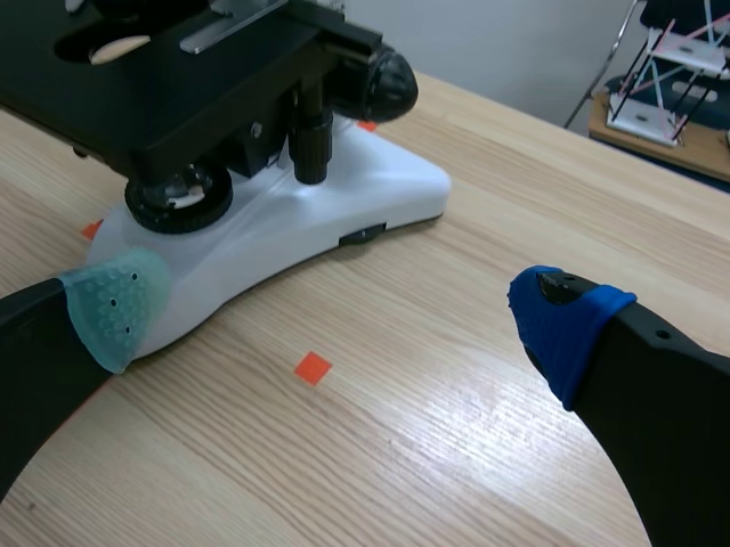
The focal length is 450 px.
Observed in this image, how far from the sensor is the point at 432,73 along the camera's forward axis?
1395 mm

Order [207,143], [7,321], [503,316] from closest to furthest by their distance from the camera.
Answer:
[7,321] < [207,143] < [503,316]

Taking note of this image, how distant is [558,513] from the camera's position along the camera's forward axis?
10.80 inches

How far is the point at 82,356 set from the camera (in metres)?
0.09

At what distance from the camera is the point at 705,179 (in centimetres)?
103.7

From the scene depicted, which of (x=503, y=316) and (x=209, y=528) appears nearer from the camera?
(x=209, y=528)

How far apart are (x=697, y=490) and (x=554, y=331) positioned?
0.130 ft

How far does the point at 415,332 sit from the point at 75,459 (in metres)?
0.23

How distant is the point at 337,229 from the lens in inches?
13.72

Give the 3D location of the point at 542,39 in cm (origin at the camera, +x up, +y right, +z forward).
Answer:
(66.5, 48.7, 126.4)

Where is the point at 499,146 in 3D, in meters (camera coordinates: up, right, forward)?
(0.137, 0.139, 0.489)

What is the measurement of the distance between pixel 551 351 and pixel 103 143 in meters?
0.16

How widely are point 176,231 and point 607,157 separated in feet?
1.50

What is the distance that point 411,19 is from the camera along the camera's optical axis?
50.60 inches

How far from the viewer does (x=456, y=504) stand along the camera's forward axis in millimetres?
272

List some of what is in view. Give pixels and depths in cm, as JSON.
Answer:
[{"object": "slim stage-drive knob", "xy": [310, 143], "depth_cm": 28.1}]

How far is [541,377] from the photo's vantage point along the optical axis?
328 mm

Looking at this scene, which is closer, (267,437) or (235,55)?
(235,55)
